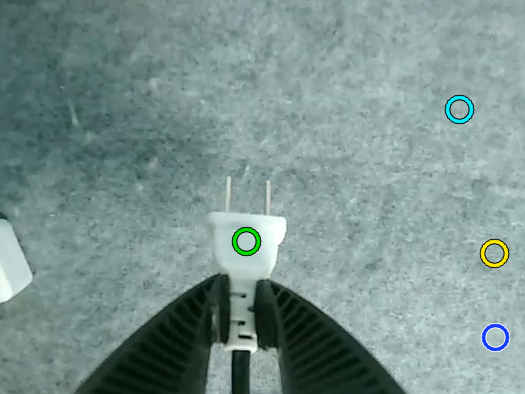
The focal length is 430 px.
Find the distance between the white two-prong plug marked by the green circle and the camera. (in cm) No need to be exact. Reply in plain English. Looking through the camera, the white two-prong plug marked by the green circle is about 13 centimetres away.
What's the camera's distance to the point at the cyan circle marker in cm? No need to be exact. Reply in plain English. The photo places the point at the cyan circle marker at a depth of 18 centimetres.
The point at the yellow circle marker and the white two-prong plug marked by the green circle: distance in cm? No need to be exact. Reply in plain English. The Euclidean distance from the point at the yellow circle marker to the white two-prong plug marked by the green circle measures 13 centimetres.
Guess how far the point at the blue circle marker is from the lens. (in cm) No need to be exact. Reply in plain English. From where the picture was taken, the point at the blue circle marker is about 20 centimetres away.
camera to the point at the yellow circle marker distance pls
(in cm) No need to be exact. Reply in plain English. The point at the yellow circle marker lies at roughly 19 centimetres from the camera.
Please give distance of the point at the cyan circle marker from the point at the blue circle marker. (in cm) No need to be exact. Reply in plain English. From the point at the cyan circle marker to the point at the blue circle marker it is 11 centimetres.
